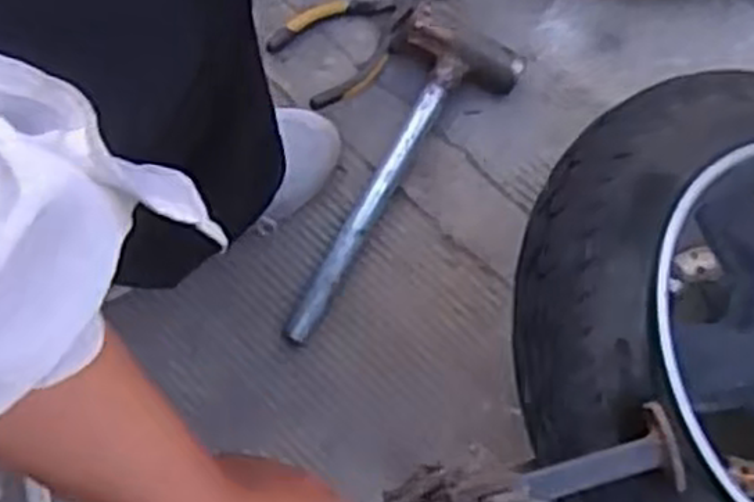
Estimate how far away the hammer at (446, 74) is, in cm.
79.1
